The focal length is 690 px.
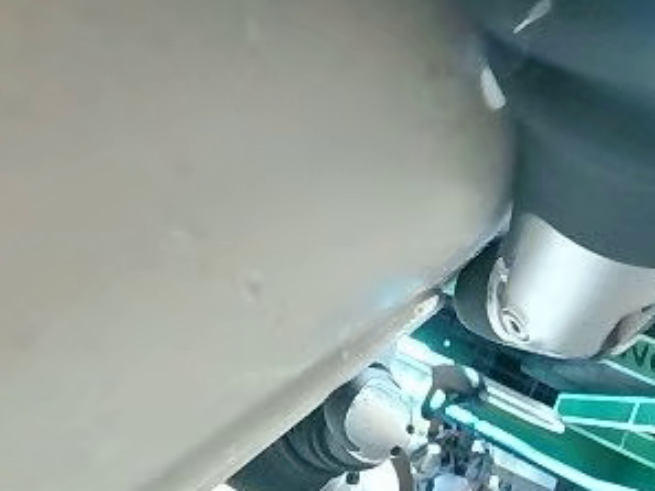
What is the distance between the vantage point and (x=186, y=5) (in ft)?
0.251

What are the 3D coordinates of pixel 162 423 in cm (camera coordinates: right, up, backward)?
(-2.0, -2.2, -8.3)

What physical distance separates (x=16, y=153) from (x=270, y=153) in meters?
0.030

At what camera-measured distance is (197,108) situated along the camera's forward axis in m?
0.078

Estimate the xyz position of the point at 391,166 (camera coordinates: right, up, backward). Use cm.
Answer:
(0.9, 1.1, -9.9)

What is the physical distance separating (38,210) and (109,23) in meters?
0.021

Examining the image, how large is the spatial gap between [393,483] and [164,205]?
12.72 inches

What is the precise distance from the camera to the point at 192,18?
0.253ft

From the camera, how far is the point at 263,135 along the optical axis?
3.32 inches

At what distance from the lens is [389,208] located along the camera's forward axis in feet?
0.330

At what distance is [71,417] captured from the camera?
0.245ft

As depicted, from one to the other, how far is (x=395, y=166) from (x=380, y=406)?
24.5 centimetres

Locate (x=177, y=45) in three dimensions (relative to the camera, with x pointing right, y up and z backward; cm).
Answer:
(-1.7, 2.3, -7.6)

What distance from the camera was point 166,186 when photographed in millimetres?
77

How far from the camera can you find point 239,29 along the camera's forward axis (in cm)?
8.1

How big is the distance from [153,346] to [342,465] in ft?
0.842

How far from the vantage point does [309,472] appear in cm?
31.5

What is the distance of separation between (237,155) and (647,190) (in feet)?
0.195
